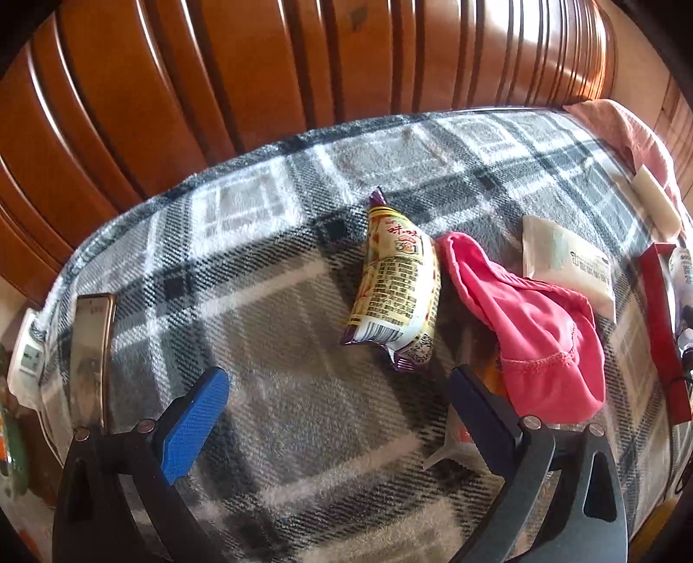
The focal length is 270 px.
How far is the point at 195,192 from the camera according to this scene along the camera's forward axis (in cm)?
22.6

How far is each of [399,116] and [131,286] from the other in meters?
0.349

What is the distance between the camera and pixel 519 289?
0.160m

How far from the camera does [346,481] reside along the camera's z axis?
0.417ft

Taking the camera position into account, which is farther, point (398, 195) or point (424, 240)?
point (398, 195)

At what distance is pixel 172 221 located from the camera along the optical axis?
0.208 metres

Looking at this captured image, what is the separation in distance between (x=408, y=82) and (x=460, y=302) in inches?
10.70

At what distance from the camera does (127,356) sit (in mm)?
151

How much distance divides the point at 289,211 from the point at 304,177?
44mm

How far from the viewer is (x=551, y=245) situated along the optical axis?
186 mm

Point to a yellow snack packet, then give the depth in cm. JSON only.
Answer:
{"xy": [396, 282], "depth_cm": 13.7}

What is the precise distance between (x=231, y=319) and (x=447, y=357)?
149 millimetres

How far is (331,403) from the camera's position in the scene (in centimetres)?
15.1

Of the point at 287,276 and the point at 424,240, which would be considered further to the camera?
the point at 287,276

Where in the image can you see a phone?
(91,351)

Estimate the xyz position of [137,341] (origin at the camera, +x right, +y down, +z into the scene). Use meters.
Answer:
(-0.152, 0.039, 0.157)

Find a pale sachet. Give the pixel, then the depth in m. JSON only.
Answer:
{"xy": [568, 264], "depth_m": 0.172}

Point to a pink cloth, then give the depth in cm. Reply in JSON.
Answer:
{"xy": [537, 329], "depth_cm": 12.5}

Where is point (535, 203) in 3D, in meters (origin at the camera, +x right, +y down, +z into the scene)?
(0.214, -0.094, 0.221)

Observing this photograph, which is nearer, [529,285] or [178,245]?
[529,285]

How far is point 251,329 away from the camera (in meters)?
0.173

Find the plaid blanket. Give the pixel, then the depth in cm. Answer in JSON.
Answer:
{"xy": [269, 269], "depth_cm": 19.3}
